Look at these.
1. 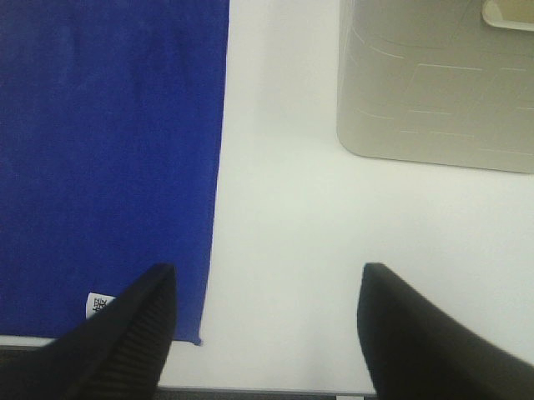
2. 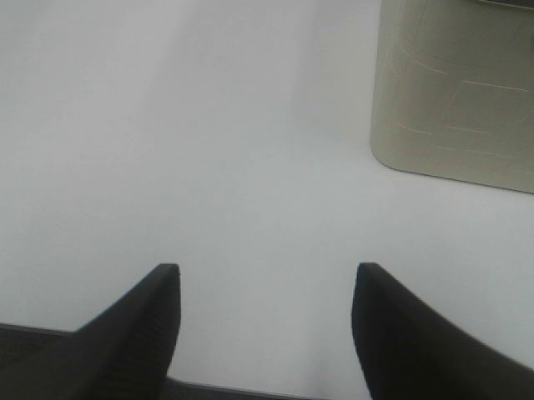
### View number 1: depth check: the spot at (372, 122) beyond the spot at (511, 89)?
yes

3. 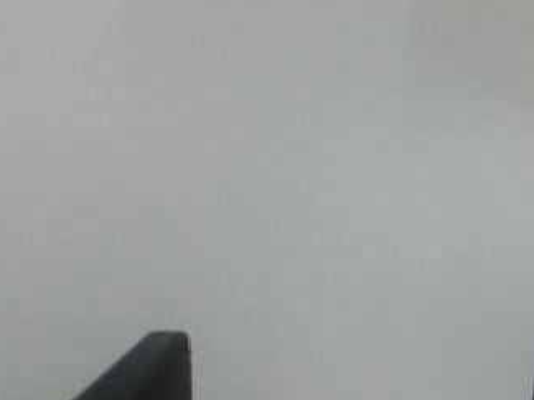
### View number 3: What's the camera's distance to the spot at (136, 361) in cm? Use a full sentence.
From the lens, the spot at (136, 361) is about 10.7cm away.

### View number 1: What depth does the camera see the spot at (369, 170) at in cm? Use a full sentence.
The spot at (369, 170) appears at a camera distance of 40.4cm.

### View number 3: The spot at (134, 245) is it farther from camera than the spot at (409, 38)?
no

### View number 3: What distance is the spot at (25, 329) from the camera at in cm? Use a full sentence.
The photo places the spot at (25, 329) at a depth of 35.9cm.

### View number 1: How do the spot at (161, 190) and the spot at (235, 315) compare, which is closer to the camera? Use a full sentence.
In the comparison between the spot at (161, 190) and the spot at (235, 315), the closer to the camera is the spot at (235, 315).

